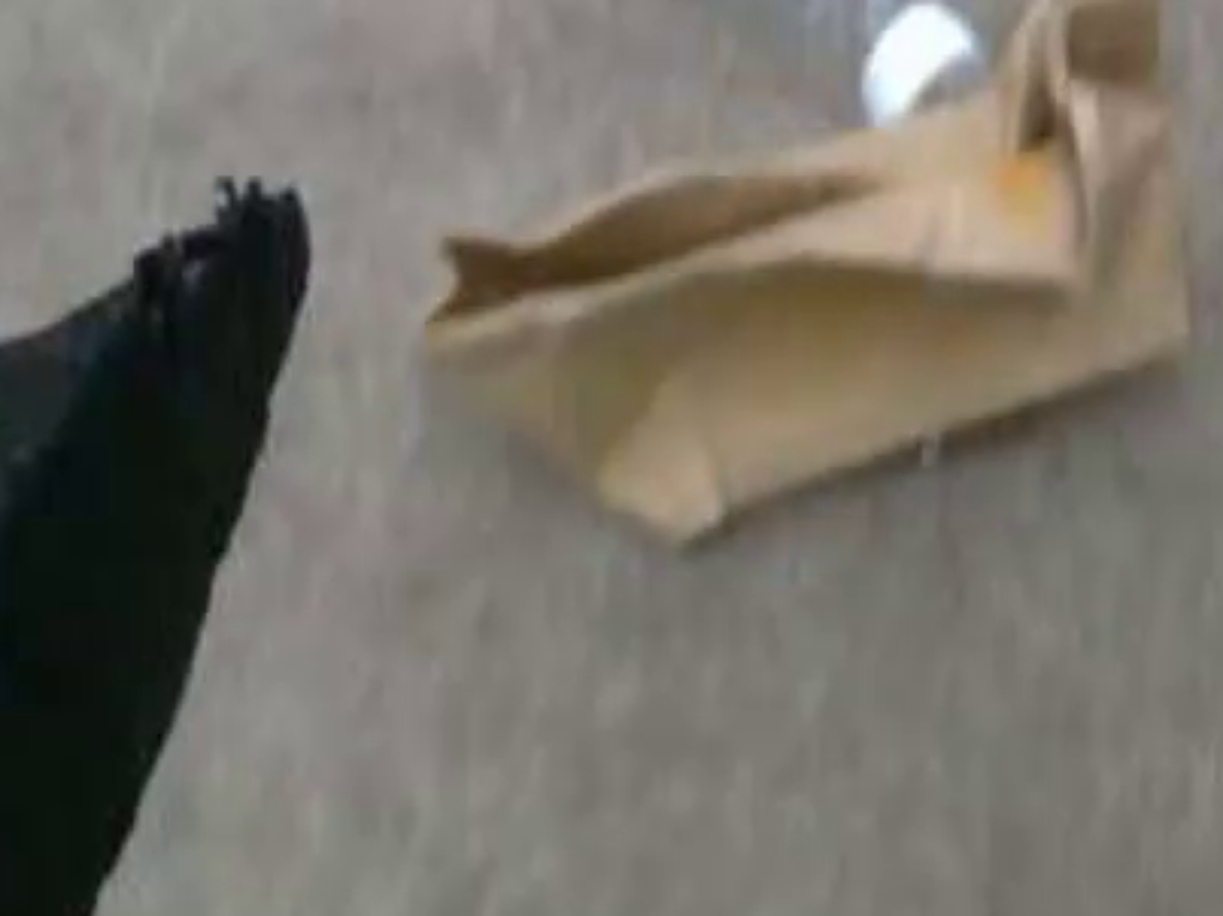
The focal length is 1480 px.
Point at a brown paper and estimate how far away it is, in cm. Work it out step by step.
Position in the image: (714, 344)
Edge pixels: (524, 433), (1166, 129)
Apparent span = sqrt((1166 - 524)^2 + (433 - 129)^2) = 710 px
True span: about 15.5 cm
Distance = focal length * true span / apparent span = 1480 * 15.5 / 710 = 32.3 cm
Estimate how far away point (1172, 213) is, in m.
0.334
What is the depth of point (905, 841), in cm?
31.8
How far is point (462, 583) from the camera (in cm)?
36.1
